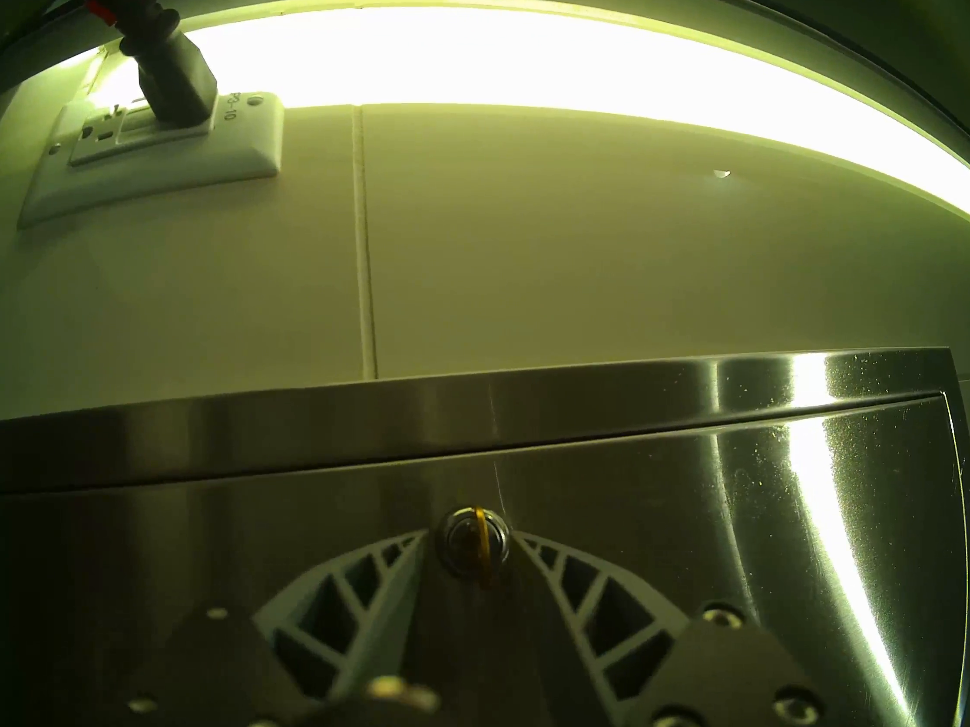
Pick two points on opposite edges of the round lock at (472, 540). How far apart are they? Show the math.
Real size ≈ 2.1 cm
Opposite edges: (464, 577), (480, 507)
Size in the image = √((480 - 464)² + (577 - 507)²) = 72 px
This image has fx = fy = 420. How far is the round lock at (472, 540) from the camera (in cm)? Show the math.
Distance from the camera = focal length × real size / size in the image = 420 × 2.1 / 72 = 12.2 cm
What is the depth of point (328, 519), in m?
0.123
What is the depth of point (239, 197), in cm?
14.4
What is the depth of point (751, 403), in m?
0.149
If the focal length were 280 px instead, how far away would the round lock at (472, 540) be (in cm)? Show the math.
Distance from the camera = focal length × real size / size in the image = 280 × 2.1 / 72 = 8.2 cm
